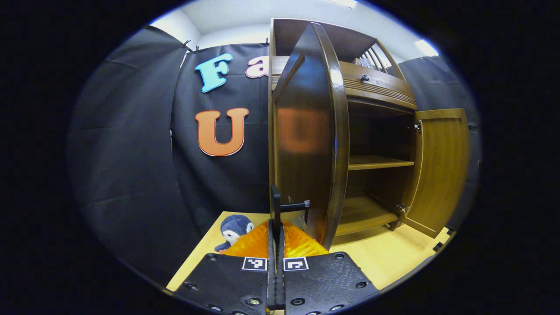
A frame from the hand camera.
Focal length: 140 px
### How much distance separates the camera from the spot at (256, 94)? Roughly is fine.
Depth: 72 centimeters.

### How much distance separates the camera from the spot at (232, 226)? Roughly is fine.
Depth: 32 centimeters.

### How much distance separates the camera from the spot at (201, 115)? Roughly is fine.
Depth: 68 centimeters.

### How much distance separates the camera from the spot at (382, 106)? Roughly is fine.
Depth: 33 centimeters.

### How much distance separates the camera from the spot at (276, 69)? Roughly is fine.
Depth: 31 centimeters.

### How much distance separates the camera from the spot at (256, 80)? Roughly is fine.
Depth: 70 centimeters.

